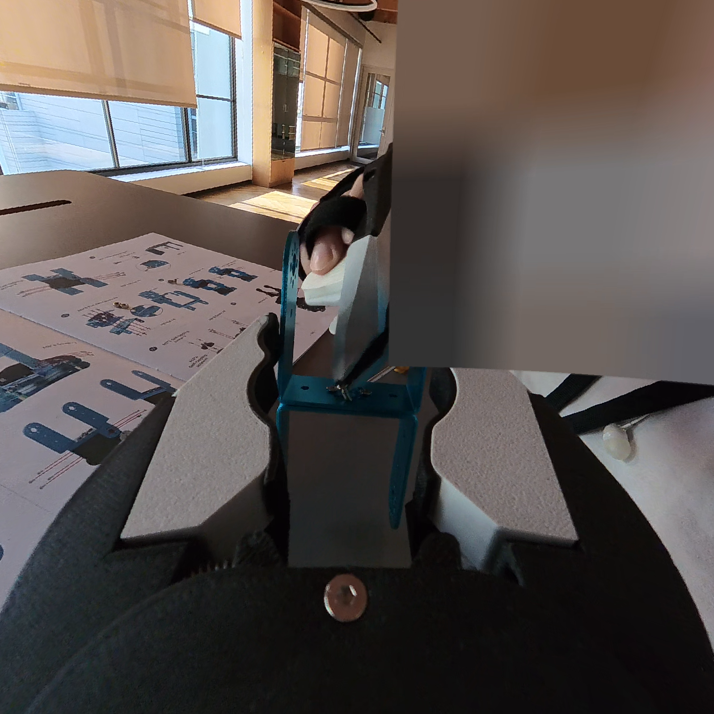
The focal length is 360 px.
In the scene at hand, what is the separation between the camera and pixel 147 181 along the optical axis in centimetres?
401.8

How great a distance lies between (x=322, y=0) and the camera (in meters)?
3.496

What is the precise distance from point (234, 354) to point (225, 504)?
1.99 inches

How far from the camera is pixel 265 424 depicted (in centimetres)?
8.3

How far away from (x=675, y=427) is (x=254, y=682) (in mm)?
210

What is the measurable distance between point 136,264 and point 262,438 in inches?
15.39

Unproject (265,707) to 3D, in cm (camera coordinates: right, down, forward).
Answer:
(-1.0, 4.0, 4.2)

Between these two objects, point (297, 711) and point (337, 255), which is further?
point (337, 255)

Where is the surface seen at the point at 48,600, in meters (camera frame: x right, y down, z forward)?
(-0.046, 0.036, 0.055)

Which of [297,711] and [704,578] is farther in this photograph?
[704,578]

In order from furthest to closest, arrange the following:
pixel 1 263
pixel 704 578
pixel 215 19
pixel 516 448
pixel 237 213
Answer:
pixel 215 19 → pixel 237 213 → pixel 1 263 → pixel 704 578 → pixel 516 448

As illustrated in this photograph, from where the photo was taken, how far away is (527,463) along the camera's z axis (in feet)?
0.243

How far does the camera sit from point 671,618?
2.06 inches

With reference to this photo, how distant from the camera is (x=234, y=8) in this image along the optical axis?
462.1 centimetres

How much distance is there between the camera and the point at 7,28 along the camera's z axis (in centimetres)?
255.2

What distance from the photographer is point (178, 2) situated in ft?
12.387

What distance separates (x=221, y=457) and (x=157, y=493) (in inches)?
0.50

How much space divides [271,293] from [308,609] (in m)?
0.352

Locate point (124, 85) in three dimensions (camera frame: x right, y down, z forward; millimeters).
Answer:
(-2325, -2714, 3496)

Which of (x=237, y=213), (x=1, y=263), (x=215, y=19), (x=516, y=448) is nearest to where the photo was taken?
(x=516, y=448)

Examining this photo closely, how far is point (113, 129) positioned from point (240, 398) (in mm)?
5182

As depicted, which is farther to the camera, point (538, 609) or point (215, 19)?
point (215, 19)

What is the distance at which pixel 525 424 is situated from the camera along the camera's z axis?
0.271 feet
